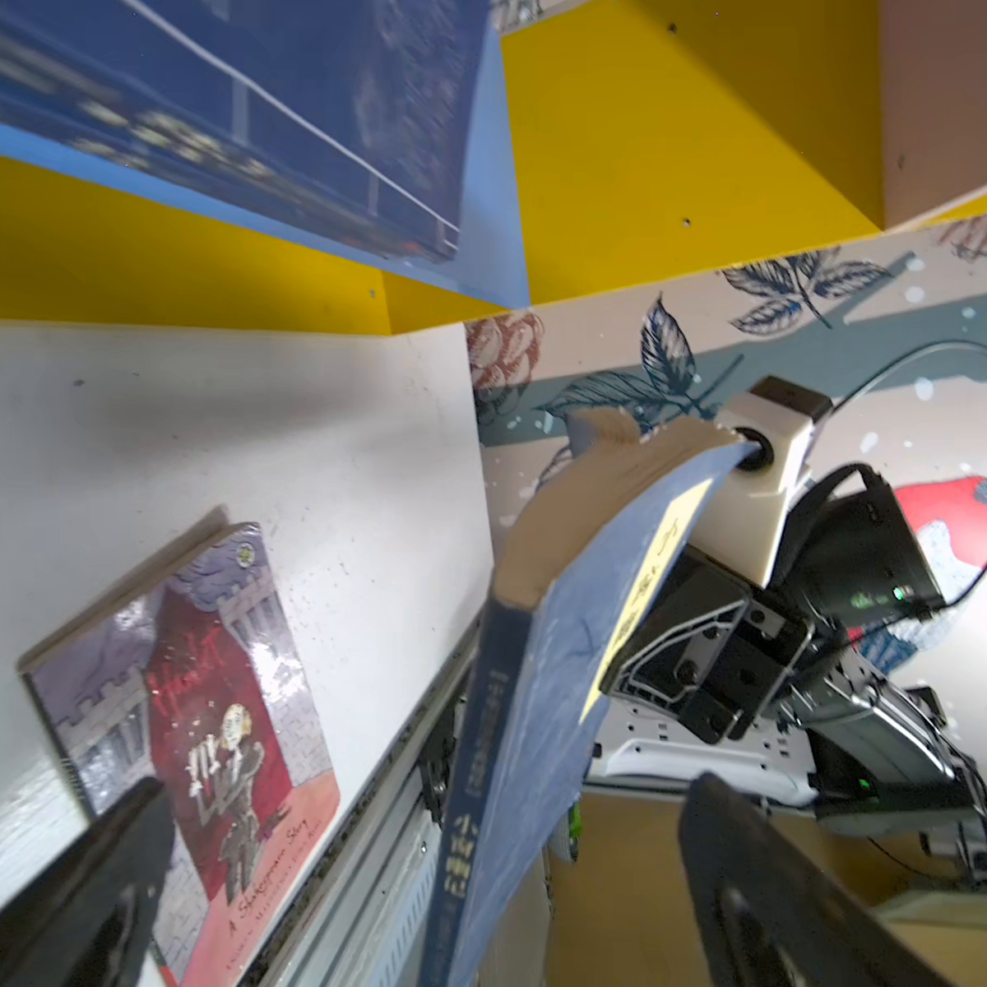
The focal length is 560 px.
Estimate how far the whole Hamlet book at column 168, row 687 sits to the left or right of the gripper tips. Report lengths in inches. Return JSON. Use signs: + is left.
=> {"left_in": 4.7}
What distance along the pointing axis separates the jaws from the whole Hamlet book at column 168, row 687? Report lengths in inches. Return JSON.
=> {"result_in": 5.3}
